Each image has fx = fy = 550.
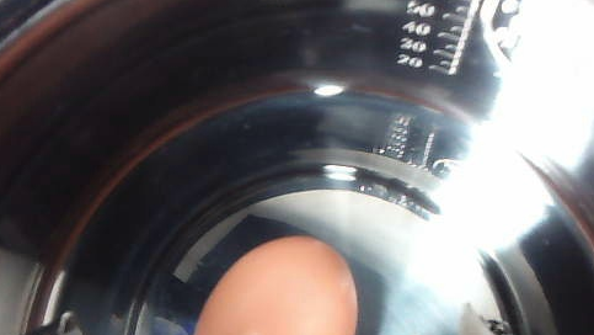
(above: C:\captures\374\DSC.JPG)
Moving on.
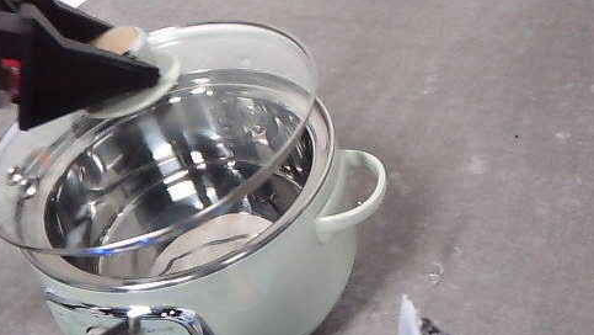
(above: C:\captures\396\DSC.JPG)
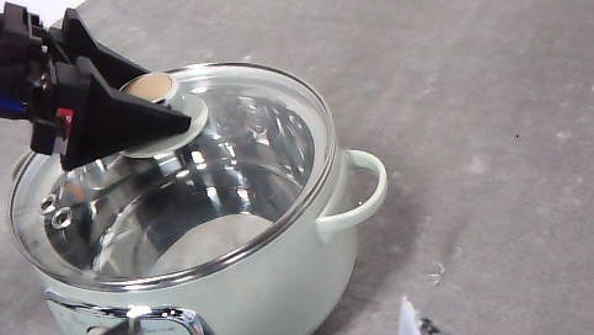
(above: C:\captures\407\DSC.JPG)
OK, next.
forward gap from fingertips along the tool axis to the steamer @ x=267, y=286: 0.195 meters
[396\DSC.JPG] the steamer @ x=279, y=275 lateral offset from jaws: 0.002 meters right
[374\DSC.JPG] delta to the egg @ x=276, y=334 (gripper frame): 0.000 meters left, 0.005 meters down, 0.006 meters forward
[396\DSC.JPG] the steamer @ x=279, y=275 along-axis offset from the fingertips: 0.200 meters
